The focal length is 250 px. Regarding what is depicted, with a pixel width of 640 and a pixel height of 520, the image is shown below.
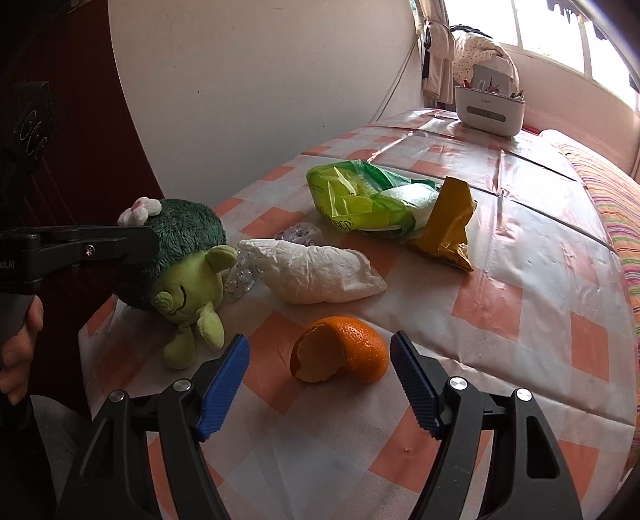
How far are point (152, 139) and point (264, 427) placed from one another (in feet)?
1.685

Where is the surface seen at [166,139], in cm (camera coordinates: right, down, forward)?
(-30.9, -26.8, 37.2)

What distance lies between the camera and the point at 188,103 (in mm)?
366

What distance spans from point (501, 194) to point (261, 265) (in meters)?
0.311

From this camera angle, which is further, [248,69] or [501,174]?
[248,69]

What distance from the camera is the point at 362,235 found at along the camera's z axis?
0.742ft

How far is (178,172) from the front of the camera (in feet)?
1.398

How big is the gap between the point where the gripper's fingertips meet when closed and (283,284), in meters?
0.048

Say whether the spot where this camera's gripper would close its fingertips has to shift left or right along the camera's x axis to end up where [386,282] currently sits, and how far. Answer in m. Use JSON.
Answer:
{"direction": "right", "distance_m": 0.049}

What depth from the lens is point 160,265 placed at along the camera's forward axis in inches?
5.22

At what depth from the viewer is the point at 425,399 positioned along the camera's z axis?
0.072m

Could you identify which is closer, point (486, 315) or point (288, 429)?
point (288, 429)

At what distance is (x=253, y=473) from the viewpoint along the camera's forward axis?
0.322ft

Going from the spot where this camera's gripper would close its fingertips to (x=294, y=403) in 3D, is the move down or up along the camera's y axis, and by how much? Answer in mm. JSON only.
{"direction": "down", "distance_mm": 39}

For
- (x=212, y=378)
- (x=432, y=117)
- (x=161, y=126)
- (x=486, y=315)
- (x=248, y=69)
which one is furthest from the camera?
(x=432, y=117)

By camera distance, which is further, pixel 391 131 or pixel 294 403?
pixel 391 131

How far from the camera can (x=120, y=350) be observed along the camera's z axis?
0.548 ft

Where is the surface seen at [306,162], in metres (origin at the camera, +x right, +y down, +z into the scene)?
(-0.023, -0.188, 0.391)

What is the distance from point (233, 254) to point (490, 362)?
0.184 meters

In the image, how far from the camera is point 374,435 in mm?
108

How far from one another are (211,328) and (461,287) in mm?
179

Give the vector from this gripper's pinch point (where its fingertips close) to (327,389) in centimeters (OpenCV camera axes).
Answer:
(0.3, 3.2, 0.2)

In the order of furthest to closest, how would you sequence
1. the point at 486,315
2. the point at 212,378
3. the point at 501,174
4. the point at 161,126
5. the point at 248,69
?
the point at 248,69, the point at 161,126, the point at 501,174, the point at 486,315, the point at 212,378

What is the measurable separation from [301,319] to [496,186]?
0.319 meters

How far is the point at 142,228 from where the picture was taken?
0.095 m

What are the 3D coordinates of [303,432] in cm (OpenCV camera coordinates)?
(-0.9, 8.8, 11.5)

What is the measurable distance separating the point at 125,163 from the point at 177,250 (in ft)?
0.649
